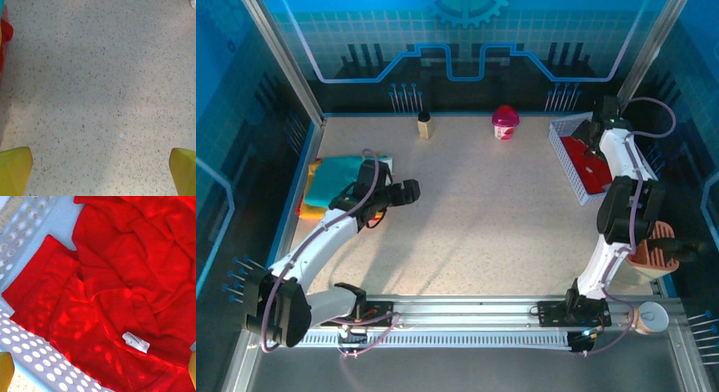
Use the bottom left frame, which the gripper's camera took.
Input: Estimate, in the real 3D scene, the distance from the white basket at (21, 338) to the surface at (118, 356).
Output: 11.2 centimeters
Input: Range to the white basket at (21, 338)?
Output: Depth: 19.6 centimeters.
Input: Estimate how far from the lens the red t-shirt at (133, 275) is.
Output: The red t-shirt at (133, 275) sits about 20.5 centimeters away.
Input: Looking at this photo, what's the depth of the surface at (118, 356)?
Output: Close to 20.7 centimeters.
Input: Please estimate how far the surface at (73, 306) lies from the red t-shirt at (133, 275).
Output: It comes to 8.0 centimeters.
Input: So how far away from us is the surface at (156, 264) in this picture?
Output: I'd estimate 20.4 centimeters.
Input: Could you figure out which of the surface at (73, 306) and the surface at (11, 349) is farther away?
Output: That's the surface at (73, 306).
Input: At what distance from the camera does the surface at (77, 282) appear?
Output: The depth is 20.7 centimeters.
